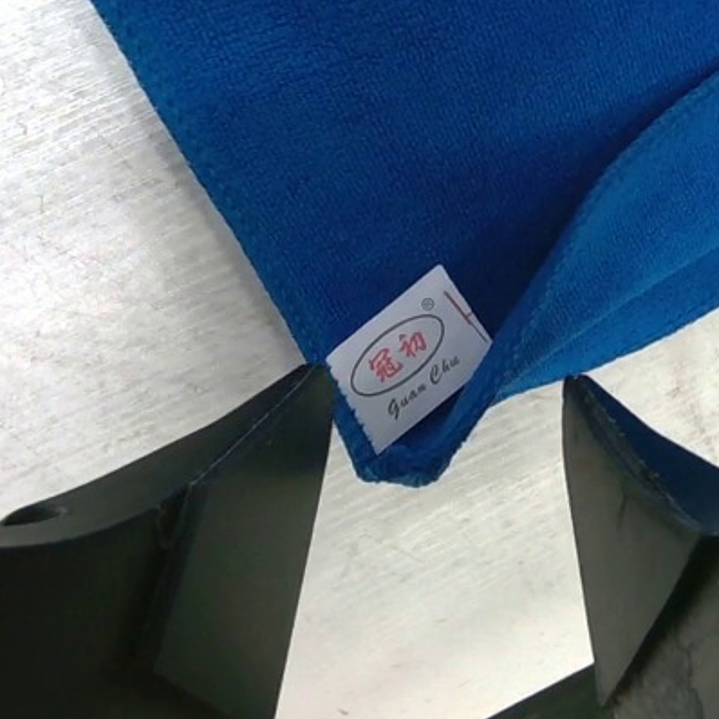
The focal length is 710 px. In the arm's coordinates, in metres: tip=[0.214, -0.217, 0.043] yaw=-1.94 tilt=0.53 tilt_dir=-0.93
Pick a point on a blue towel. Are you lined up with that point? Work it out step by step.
Blue towel: at (602, 91)
Where the gripper would land: (443, 387)
Offset right in the image ≈ 0.042 m
Offset up in the image ≈ 0.056 m
Image right, in the arm's axes = (cos(yaw), sin(yaw)) = (cos(-1.94), sin(-1.94)) = (-0.361, -0.933)
Image up, in the arm's axes = (-sin(yaw), cos(yaw)) = (0.933, -0.361)
Move = offset right * image right + offset up * image up = 0.042 * (-0.361, -0.933) + 0.056 * (0.933, -0.361) = (0.037, -0.059) m
Goal = tip + move = (0.214, -0.217) + (0.037, -0.059) = (0.251, -0.276) m
Length of the move = sqrt(0.037^2 + (-0.059)^2) = 0.070 m
Lined up (within 0.02 m)? 0.070 >= 0.02, so no
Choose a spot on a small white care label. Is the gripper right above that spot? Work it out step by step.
Small white care label: at (412, 356)
Where the gripper would land: (443, 387)
Offset right in the image ≈ -0.004 m
Offset up in the image ≈ 0.002 m
Image right, in the arm's axes = (cos(yaw), sin(yaw)) = (cos(-1.94), sin(-1.94)) = (-0.361, -0.933)
Image up, in the arm's axes = (-sin(yaw), cos(yaw)) = (0.933, -0.361)
Move = offset right * image right + offset up * image up = -0.004 * (-0.361, -0.933) + 0.002 * (0.933, -0.361) = (0.003, 0.003) m
Goal = tip + move = (0.214, -0.217) + (0.003, 0.003) = (0.217, -0.214) m
Length of the move = sqrt(0.003^2 + 0.003^2) = 0.004 m
Lined up (within 0.02 m)? 0.004 < 0.02, so yes
